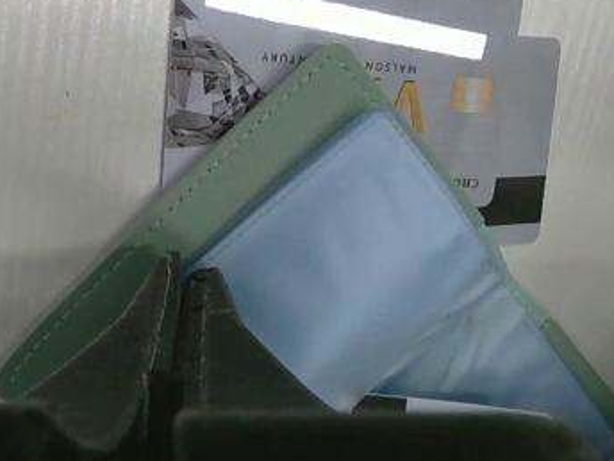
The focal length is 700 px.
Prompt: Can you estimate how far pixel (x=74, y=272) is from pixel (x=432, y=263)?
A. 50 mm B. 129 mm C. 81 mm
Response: C

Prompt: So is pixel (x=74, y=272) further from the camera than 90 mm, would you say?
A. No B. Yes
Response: B

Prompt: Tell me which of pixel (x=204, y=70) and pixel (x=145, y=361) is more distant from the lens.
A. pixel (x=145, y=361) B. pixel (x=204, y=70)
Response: B

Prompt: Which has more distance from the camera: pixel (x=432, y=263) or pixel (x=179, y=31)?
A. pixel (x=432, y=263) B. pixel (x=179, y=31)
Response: A

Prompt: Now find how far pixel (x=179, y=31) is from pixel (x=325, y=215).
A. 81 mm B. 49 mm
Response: B

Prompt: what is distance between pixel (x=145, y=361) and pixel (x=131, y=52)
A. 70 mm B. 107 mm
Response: A

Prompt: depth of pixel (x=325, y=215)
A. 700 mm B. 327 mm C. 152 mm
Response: C

